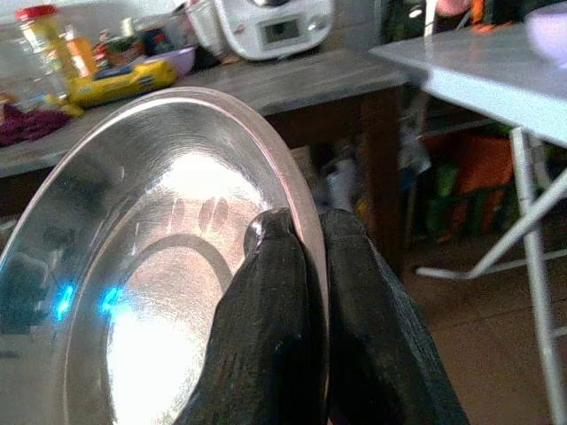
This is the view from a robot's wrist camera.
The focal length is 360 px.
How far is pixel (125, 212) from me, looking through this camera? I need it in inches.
~6.8 in

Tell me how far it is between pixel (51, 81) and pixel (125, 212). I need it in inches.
~45.9 in

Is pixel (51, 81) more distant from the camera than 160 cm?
No

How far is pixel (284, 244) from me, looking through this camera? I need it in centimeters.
~7.6 cm

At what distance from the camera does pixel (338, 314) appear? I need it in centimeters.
~6.4 cm

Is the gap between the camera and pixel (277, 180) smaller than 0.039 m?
No

